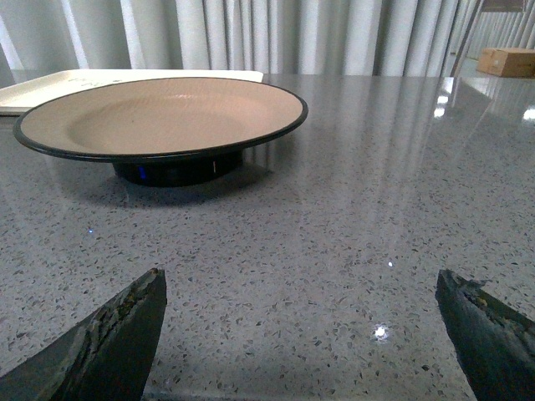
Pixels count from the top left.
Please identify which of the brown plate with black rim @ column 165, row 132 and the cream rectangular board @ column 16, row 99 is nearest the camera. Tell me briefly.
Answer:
Closer: the brown plate with black rim
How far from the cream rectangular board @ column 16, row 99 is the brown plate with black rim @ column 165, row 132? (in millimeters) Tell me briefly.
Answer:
Just about 316mm.
